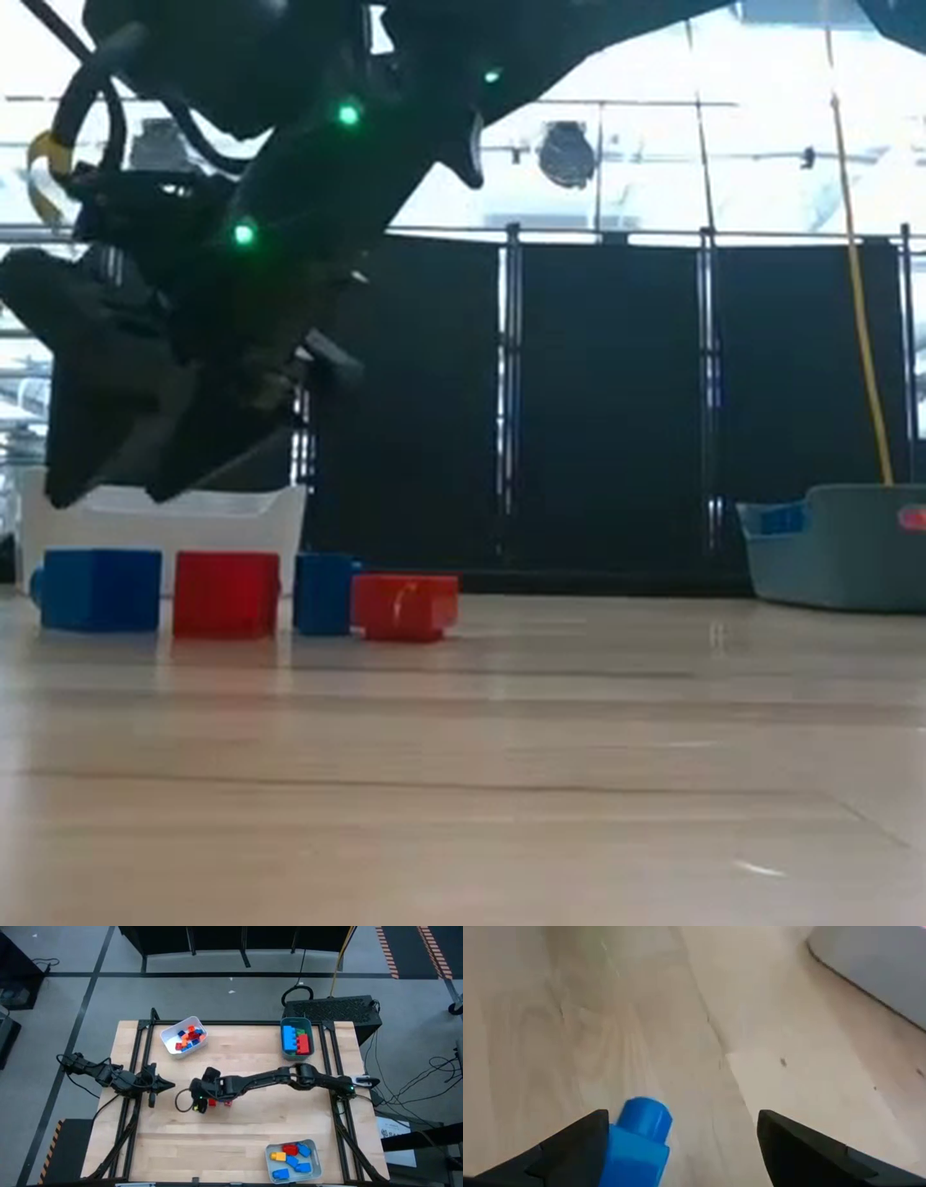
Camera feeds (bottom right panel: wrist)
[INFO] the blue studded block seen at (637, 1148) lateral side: left
